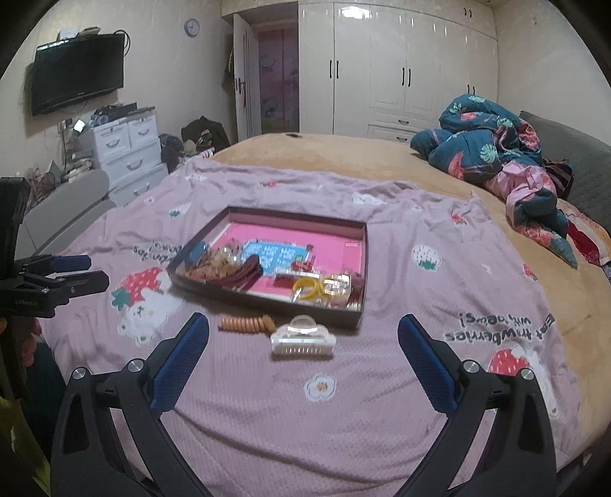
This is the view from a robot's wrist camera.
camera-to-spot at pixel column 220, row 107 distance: 2.4 metres
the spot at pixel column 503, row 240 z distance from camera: 0.4 metres
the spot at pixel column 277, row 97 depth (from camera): 3.0 metres
